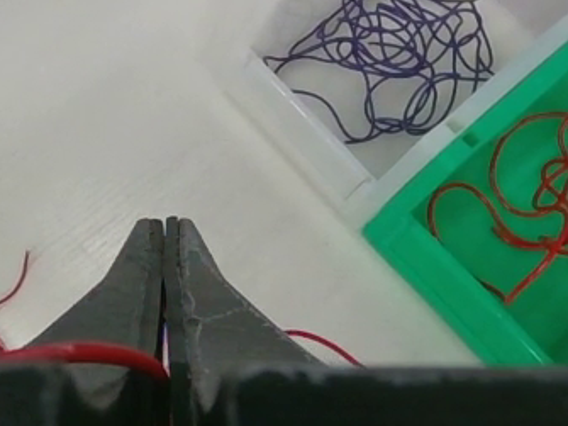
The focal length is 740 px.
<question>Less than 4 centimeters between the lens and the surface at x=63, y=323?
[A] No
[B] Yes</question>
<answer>A</answer>
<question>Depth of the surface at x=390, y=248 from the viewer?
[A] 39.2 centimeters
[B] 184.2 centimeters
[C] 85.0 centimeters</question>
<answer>A</answer>
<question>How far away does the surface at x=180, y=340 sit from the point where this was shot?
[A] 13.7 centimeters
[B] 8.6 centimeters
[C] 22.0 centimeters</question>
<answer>B</answer>
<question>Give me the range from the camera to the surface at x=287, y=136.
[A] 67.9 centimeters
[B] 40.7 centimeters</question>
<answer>B</answer>
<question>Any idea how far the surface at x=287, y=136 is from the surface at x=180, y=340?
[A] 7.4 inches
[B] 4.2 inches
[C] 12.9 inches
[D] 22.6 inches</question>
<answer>C</answer>
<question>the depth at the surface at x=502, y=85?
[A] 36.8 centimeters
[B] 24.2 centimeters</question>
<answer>A</answer>
